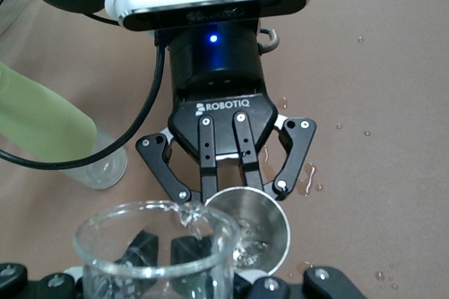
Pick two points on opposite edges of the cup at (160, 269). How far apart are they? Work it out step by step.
Physical span ≈ 4.5 cm
Endpoints: (83, 269), (233, 269)
Apparent span = 233 - 83 = 150 px
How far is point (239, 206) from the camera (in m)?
0.201
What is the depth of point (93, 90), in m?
0.556
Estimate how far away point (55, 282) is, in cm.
10.8
